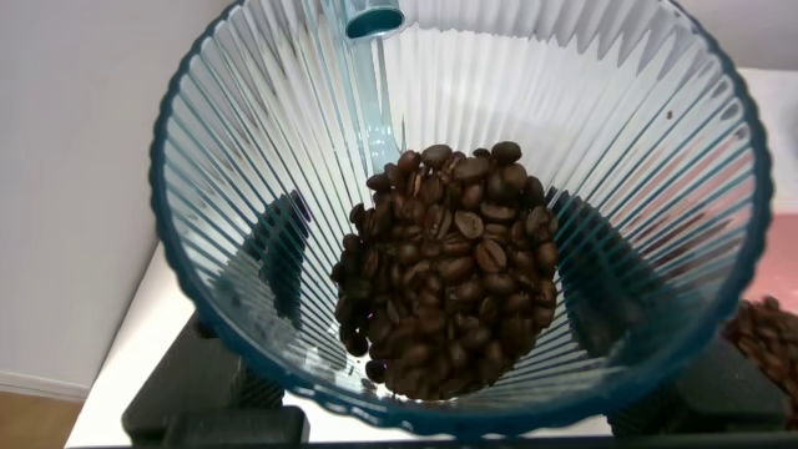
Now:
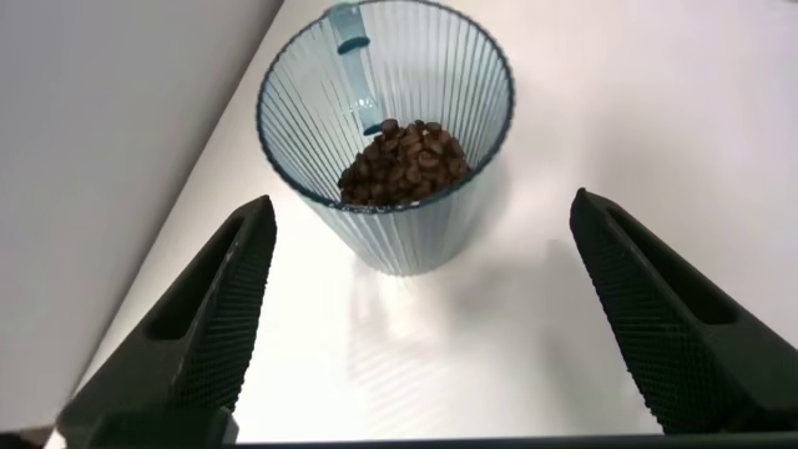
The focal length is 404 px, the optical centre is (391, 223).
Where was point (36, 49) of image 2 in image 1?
[87, 114]
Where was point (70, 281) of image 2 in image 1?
[102, 270]
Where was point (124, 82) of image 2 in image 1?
[134, 135]
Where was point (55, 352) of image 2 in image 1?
[92, 324]
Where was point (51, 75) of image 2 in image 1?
[94, 129]
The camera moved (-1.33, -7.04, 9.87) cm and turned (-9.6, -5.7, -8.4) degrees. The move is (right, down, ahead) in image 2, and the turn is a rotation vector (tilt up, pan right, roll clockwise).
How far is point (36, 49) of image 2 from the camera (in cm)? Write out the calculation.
Same point in image 1: (87, 114)
Lens distortion: small
Corrected for the turn = (87, 114) rotated by (9.6, 5.7, 8.4) degrees = (151, 6)
Disparity in x = 151 − 36 = 115 px
Pixels from centre = 151 − 391 = -240 px
Depth = (focal length × move right − pixels from centre × move ahead) / disparity = (404 × (-1.33) − (-240) × 9.87) / 115 = (-537.32 − (-2368.8)) / 115 = 1831.48 / 115 = 15.9 cm
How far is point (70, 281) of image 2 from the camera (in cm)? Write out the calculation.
Same point in image 1: (102, 270)
Lens distortion: small
Corrected for the turn = (102, 270) rotated by (9.6, 5.7, 8.4) degrees = (159, 164)
Disparity in y = 164 − 281 = -117 px
Pixels from centre = 164 − 223 = -59 px
Depth = (focal length × move down − pixels from centre × move ahead) / disparity = (404 × (-7.04) − (-59) × 9.87) / (-117) = (-2844.16 − (-582.33)) / (-117) = -2261.83 / (-117) = 19.3 cm
